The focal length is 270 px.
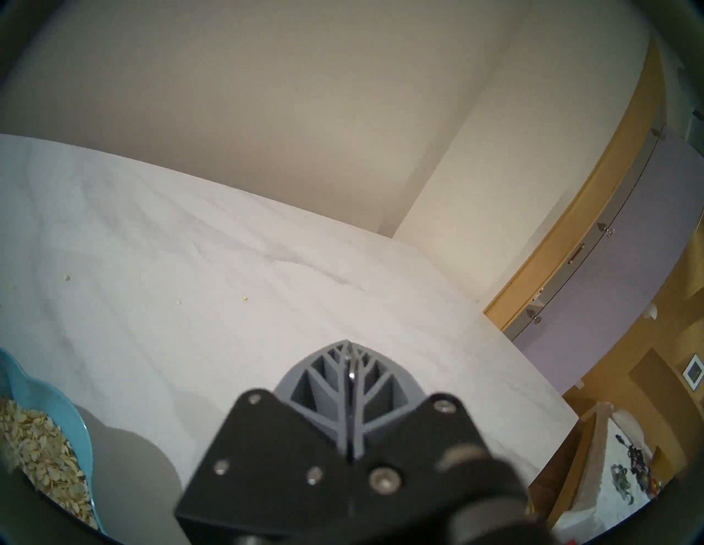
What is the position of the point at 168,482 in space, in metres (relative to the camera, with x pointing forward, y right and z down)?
(0.168, -0.141, 0.165)

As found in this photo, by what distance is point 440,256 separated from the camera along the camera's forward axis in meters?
1.15

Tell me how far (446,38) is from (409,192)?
63.2 centimetres

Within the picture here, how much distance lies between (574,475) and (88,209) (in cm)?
252.4

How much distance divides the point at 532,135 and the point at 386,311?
883mm

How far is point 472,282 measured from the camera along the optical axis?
102.2 cm

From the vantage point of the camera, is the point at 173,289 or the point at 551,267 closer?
the point at 173,289

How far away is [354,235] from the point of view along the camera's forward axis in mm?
907

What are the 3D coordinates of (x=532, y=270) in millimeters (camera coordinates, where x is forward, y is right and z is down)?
(1040, 753, -1)

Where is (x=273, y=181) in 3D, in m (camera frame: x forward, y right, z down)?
(0.915, -0.268, -0.314)

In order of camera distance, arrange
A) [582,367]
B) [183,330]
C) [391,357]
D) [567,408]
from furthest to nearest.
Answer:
[582,367] → [567,408] → [391,357] → [183,330]

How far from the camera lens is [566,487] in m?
1.22

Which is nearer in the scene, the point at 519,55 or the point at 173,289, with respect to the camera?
the point at 173,289

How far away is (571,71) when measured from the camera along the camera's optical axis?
0.75 meters

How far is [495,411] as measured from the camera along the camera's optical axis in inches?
18.28

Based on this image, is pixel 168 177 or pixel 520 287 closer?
pixel 168 177

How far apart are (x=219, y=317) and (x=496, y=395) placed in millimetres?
539

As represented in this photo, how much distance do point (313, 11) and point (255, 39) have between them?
7.29 inches

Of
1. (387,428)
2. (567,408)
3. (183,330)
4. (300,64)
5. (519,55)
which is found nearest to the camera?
(387,428)

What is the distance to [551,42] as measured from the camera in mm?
790

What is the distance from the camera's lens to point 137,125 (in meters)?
0.62

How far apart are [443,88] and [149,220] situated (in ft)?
3.60

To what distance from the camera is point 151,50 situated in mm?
519
